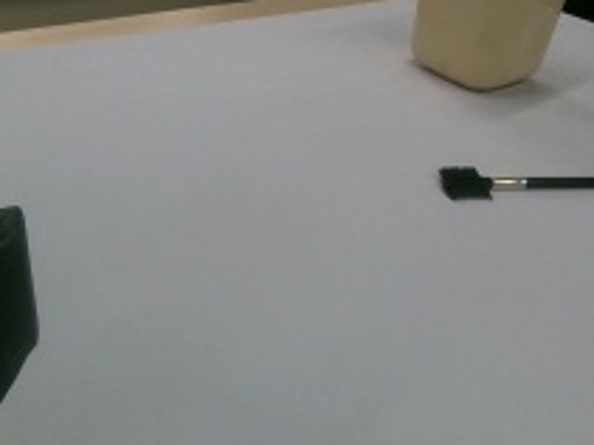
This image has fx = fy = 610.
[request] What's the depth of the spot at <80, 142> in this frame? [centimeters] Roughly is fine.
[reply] about 33 cm
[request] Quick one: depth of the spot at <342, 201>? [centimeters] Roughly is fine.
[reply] about 31 cm
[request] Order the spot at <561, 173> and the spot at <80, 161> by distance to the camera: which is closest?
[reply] the spot at <80, 161>
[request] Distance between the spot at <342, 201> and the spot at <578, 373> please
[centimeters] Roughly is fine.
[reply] about 13 cm
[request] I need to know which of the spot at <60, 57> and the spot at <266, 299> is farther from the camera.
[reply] the spot at <60, 57>
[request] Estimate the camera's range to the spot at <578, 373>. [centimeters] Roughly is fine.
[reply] about 24 cm
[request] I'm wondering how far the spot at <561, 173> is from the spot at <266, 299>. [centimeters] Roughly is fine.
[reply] about 21 cm
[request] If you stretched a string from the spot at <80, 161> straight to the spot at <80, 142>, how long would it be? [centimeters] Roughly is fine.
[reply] about 2 cm
